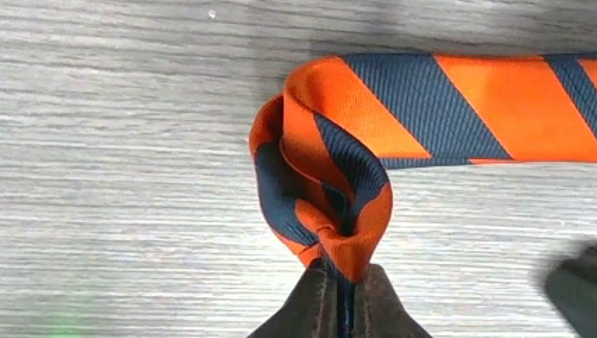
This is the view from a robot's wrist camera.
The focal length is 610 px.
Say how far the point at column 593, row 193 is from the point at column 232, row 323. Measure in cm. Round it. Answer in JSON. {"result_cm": 14}
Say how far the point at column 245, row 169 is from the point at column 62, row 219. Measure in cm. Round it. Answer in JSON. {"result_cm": 6}
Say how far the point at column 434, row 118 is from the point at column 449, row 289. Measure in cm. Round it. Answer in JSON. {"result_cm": 9}
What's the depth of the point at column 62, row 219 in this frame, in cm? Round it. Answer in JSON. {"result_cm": 21}
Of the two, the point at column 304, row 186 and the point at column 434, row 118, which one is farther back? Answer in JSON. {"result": "point at column 434, row 118"}
